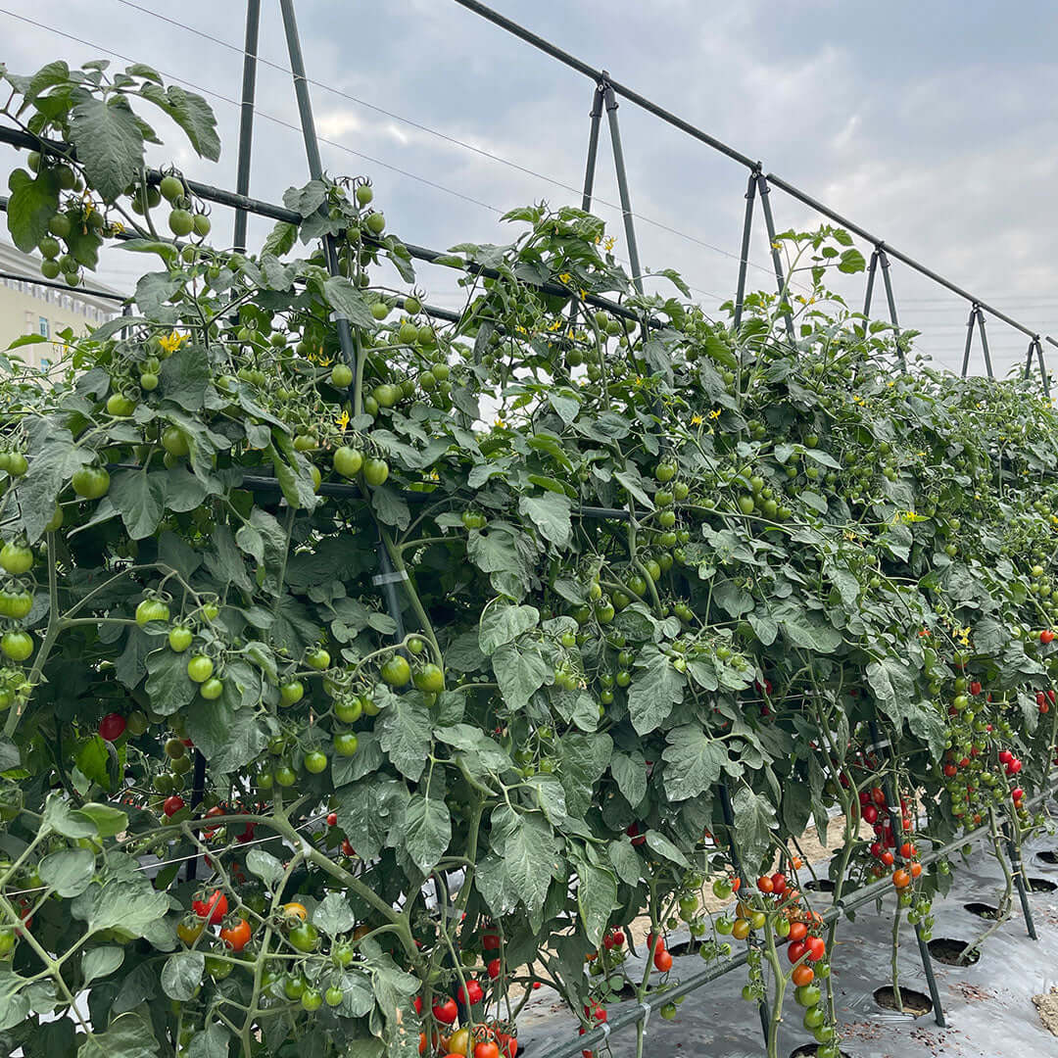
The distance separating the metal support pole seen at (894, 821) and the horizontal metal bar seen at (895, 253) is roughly 2.30 metres.
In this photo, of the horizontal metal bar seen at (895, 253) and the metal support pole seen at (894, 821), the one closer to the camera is the metal support pole.
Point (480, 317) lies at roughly 2.18 metres from the camera.
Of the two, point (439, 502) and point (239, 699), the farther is point (439, 502).
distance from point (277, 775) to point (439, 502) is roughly 0.53 metres
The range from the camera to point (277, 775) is 1.74 metres.
